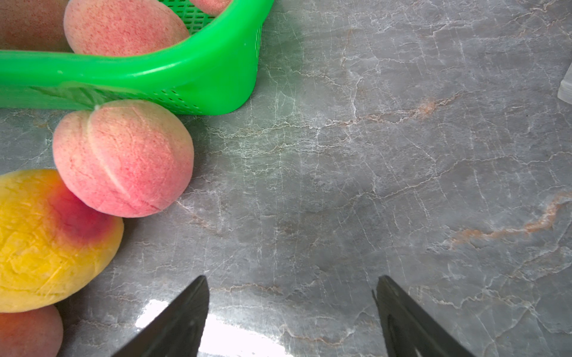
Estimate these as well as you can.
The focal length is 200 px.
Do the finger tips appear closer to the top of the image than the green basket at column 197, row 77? No.
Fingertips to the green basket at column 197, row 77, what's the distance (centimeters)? 10.1 centimetres.
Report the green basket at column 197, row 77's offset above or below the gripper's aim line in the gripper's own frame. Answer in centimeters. Up: 8.4 centimetres.
